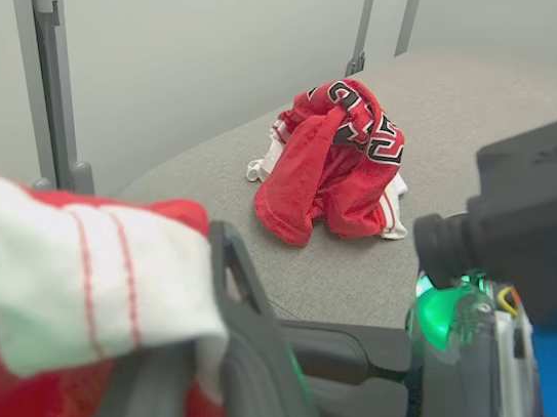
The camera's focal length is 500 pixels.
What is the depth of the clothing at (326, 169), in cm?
50.0
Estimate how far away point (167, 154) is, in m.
1.013
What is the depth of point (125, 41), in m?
0.815
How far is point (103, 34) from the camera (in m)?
0.773
